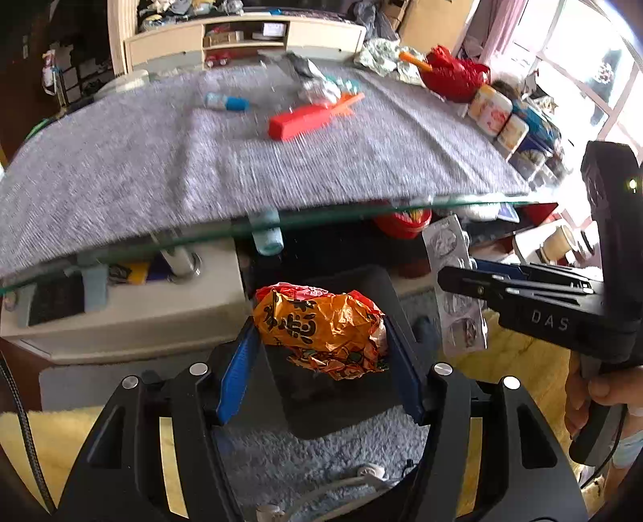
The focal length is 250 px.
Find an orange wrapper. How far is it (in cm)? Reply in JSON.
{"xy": [336, 336], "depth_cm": 9.7}
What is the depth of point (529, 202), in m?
0.306
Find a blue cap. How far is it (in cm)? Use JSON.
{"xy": [233, 104], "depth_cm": 24.0}
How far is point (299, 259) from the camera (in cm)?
36.1
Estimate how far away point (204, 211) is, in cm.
16.2
